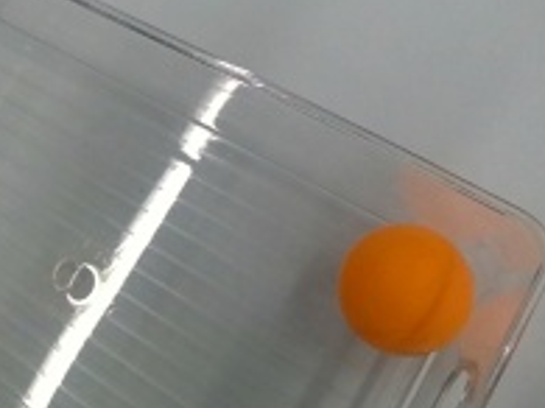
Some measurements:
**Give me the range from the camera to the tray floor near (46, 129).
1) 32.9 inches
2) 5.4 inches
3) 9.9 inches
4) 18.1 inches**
3)

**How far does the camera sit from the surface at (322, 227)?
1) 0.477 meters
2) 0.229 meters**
2)

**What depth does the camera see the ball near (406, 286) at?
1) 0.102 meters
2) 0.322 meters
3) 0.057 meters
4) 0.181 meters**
4)

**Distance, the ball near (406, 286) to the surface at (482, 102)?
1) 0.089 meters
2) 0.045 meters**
1)

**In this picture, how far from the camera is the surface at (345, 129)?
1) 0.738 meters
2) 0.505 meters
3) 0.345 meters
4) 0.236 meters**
4)

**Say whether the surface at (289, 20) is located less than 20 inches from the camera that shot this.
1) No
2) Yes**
2)

